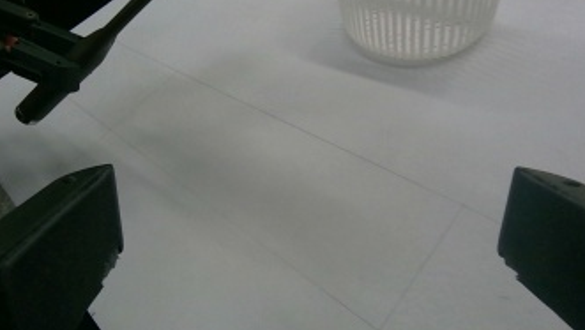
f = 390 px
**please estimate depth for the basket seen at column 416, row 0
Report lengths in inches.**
Approximately 10.7 inches

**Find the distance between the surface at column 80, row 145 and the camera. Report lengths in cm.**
Approximately 36.7 centimeters

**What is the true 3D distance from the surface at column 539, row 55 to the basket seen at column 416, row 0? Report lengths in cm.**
Approximately 10.7 centimeters

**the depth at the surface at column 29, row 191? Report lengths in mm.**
Approximately 345 millimeters

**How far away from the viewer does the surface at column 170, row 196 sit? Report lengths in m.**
Approximately 0.301 meters

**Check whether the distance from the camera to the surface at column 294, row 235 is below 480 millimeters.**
Yes

